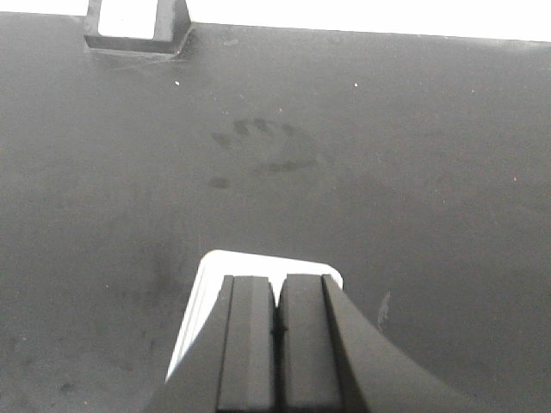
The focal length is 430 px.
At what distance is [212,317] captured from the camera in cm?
9.5

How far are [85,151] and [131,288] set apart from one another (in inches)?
8.67

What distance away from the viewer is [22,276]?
452mm

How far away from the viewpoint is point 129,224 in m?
0.487

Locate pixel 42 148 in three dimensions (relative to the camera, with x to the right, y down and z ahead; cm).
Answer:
(-30.9, -5.8, 56.7)

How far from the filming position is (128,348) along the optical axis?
15.81 inches

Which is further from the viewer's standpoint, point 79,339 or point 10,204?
point 10,204

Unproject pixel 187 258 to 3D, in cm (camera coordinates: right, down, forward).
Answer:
(-9.6, 7.1, 45.8)

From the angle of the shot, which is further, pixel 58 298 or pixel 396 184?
pixel 396 184

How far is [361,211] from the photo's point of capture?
1.594ft

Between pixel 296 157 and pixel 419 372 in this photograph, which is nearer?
pixel 419 372

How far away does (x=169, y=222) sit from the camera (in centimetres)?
48.7

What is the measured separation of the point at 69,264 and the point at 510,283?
1.494ft

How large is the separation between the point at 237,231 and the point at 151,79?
307mm

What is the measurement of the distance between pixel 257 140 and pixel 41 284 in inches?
11.68

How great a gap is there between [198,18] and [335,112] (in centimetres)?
31.3

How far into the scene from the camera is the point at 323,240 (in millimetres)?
464

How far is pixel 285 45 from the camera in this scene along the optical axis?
68.1 cm

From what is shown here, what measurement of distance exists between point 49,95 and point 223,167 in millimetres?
307

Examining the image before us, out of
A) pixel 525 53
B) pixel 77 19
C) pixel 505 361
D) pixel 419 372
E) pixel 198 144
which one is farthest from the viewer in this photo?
pixel 77 19

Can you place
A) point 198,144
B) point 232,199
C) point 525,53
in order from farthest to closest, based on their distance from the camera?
point 525,53 → point 198,144 → point 232,199

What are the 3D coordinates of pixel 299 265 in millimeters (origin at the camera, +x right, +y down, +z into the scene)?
(24, 76, 443)

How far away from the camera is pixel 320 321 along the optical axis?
0.313 feet
